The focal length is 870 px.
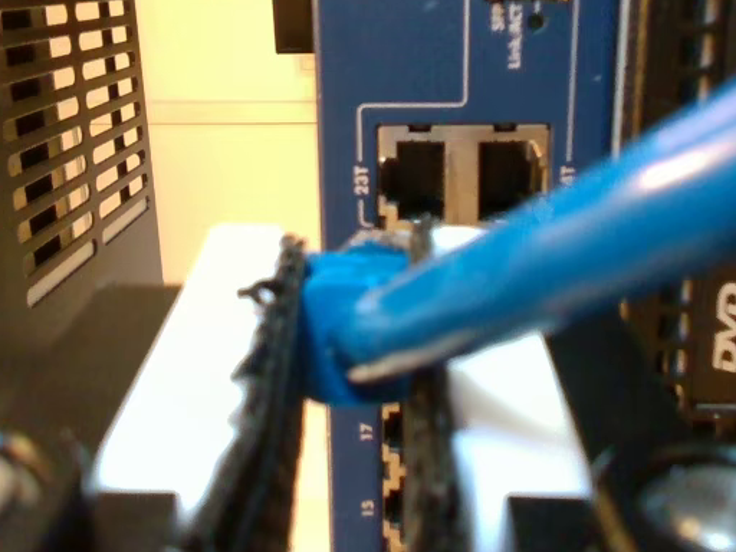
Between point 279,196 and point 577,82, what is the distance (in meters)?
2.554

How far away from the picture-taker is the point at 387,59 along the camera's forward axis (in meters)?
0.129

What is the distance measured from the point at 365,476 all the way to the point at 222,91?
2463 millimetres

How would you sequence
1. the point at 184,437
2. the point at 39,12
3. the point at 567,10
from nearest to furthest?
the point at 184,437
the point at 567,10
the point at 39,12

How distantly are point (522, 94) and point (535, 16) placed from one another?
0.011 meters

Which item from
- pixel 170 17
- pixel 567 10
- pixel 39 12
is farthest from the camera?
pixel 170 17

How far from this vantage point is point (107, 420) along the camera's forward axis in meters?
0.071

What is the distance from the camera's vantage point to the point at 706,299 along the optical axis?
12.5 centimetres

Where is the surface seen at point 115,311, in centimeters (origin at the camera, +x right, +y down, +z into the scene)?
(-2.5, 0.3, 8.7)

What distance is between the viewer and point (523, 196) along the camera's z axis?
0.134 m

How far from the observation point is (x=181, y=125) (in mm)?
2664

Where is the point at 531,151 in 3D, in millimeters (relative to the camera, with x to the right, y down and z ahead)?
(25, -19, 132)

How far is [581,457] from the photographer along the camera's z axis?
2.63 inches

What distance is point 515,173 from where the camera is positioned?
13.3 centimetres

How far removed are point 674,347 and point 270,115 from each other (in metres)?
2.603

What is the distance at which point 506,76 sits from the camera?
12.9 centimetres

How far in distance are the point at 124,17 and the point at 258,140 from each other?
2.219 meters

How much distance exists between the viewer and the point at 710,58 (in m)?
0.116

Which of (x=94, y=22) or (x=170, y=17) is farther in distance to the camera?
(x=170, y=17)

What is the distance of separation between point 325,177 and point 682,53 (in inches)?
2.12

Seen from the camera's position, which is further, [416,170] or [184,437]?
[416,170]

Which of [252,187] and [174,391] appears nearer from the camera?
[174,391]

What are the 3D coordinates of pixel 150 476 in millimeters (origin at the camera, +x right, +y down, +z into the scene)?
(-16, 15, 65)
